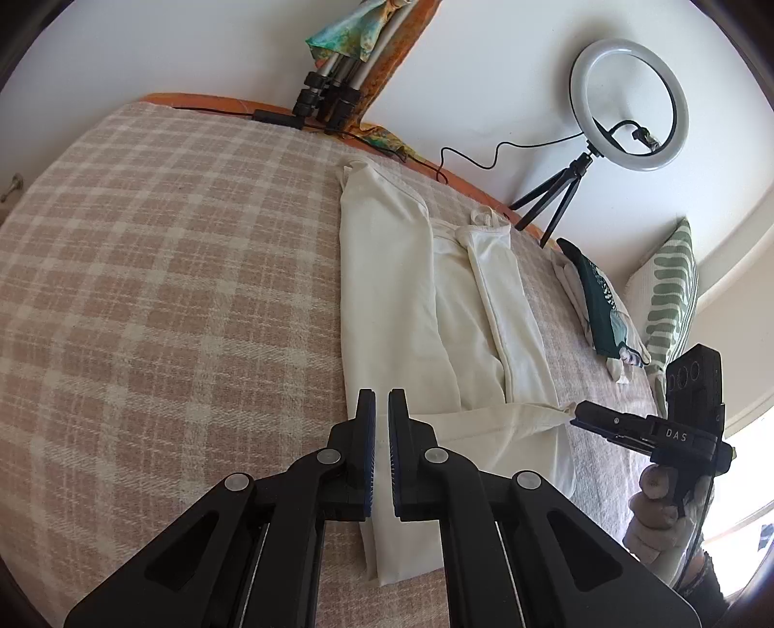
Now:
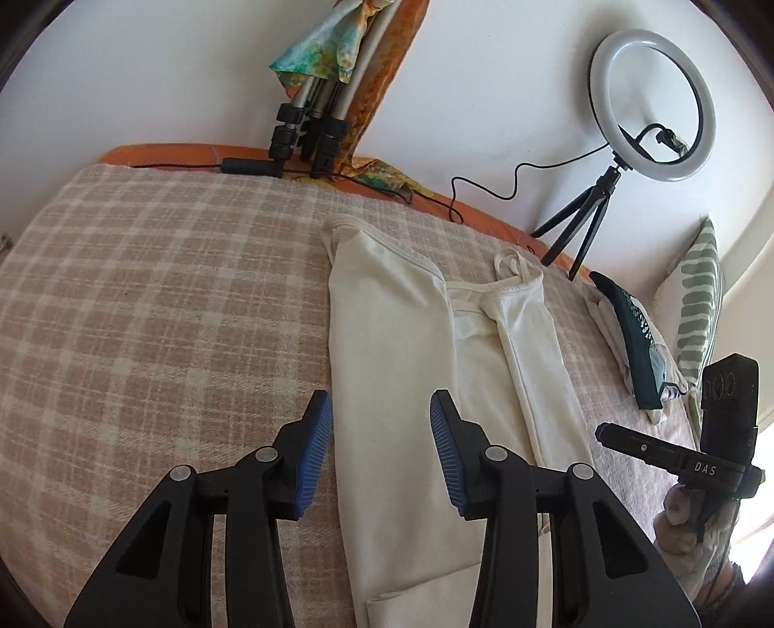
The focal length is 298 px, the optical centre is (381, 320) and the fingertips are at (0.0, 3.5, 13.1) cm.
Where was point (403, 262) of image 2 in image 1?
[397, 190]
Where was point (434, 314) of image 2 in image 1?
[418, 229]
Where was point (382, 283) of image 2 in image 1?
[382, 203]
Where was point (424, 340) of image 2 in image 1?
[410, 246]
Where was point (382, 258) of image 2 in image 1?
[382, 185]
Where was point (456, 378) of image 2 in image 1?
[433, 279]
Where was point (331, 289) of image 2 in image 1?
[342, 204]
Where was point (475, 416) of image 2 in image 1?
[449, 309]
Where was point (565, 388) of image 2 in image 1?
[524, 309]
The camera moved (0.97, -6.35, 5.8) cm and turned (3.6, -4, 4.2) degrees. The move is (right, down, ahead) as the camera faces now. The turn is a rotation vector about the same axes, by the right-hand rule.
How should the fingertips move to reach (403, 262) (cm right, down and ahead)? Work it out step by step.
Same point in image 1: (397, 190)
Lens distortion: too large to triangulate
Depth ≈ 20.2 cm
Right of the camera = (x - centre x) × depth / focal length = (403 - 381) × 20.2 / 298 = 1.5 cm
Down from the camera = (y - centre y) × depth / focal length = (262 - 320) × 20.2 / 298 = -3.9 cm
Offset = (right, down, depth) - fingertips = (1.5, -3.9, 20.2) - (0.0, 3.5, 13.1) = (1.5, -7.4, 7.1) cm
Between the fingers? no
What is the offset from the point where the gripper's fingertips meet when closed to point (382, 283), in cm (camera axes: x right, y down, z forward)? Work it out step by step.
Same point in image 1: (382, 203)
Lens distortion: too large to triangulate
Depth ≈ 19.6 cm
Right of the camera = (x - centre x) × depth / focal length = (382 - 381) × 19.6 / 298 = 0.1 cm
Down from the camera = (y - centre y) × depth / focal length = (283 - 320) × 19.6 / 298 = -2.4 cm
Offset = (right, down, depth) - fingertips = (0.1, -2.4, 19.6) - (0.0, 3.5, 13.1) = (0.1, -5.9, 6.5) cm
Between the fingers? no
